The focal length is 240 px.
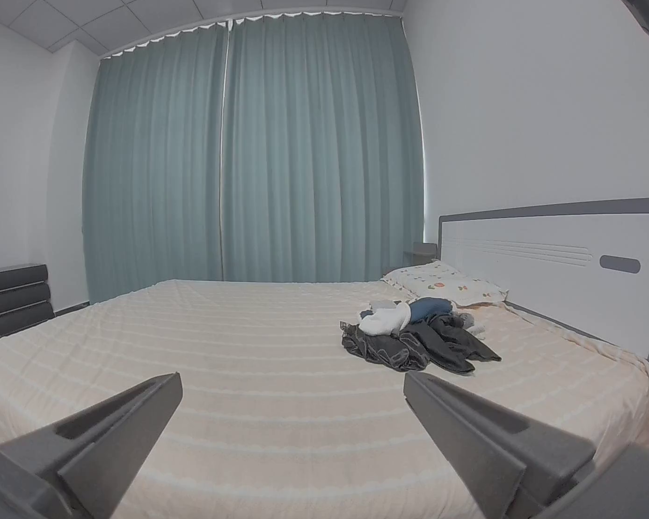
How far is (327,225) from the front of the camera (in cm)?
195.5

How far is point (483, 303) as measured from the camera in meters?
1.030

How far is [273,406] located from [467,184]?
1.540 metres

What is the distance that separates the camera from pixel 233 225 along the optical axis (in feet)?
6.259

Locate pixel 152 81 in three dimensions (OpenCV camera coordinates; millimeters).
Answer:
(-1624, -1775, 1673)

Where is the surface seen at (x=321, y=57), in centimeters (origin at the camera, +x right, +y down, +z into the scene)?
(2.9, -179.3, 178.0)

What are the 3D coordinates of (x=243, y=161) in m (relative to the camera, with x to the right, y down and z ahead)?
(-0.659, -0.816, 1.850)

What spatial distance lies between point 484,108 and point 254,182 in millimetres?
1672

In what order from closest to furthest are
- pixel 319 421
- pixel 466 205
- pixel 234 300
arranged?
pixel 319 421, pixel 234 300, pixel 466 205

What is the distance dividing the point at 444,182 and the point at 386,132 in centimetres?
66.6

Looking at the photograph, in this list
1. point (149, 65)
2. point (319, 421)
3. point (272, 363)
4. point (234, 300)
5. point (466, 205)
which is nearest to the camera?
point (319, 421)

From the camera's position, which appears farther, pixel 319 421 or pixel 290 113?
pixel 290 113

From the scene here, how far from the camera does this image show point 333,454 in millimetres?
320

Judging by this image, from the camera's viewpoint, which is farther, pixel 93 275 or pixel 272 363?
pixel 93 275

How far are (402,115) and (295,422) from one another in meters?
2.264

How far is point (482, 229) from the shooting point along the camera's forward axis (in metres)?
1.211

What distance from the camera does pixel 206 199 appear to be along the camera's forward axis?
1.859 meters

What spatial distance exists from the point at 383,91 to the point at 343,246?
140.1 centimetres

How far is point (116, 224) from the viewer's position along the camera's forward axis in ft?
5.942

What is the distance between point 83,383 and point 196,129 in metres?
2.101

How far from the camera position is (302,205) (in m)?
1.924

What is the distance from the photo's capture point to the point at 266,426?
1.216 feet

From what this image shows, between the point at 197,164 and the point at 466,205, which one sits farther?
the point at 197,164
